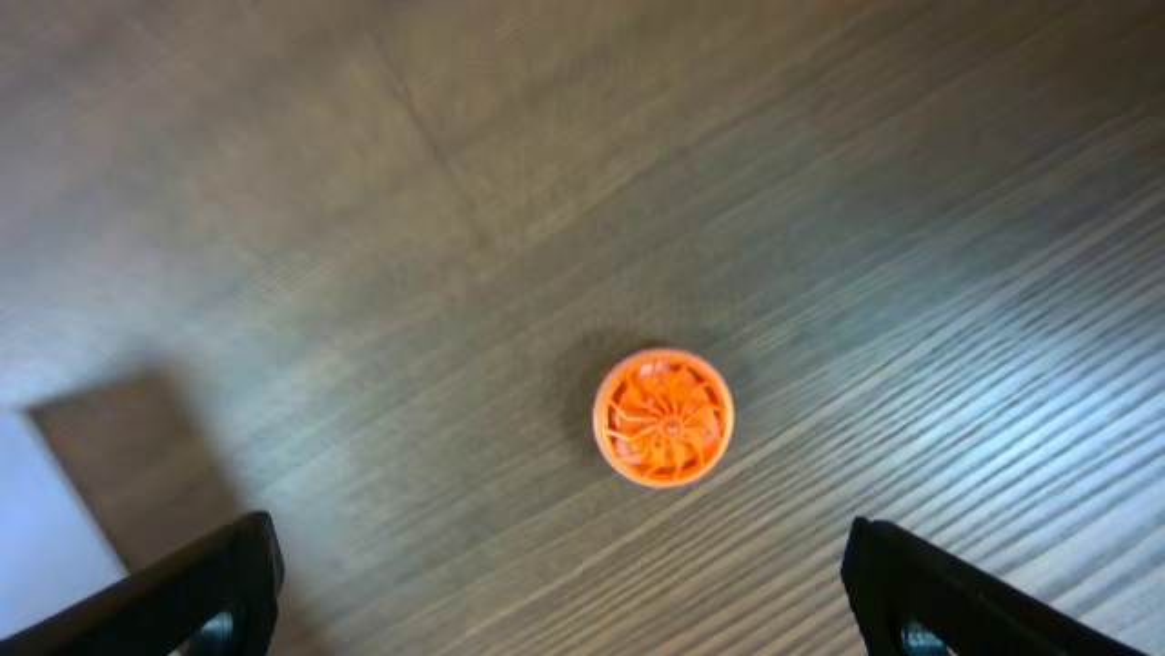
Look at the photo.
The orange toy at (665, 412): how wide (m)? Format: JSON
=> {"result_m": 0.051}
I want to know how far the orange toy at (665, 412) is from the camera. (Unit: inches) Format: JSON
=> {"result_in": 8.5}
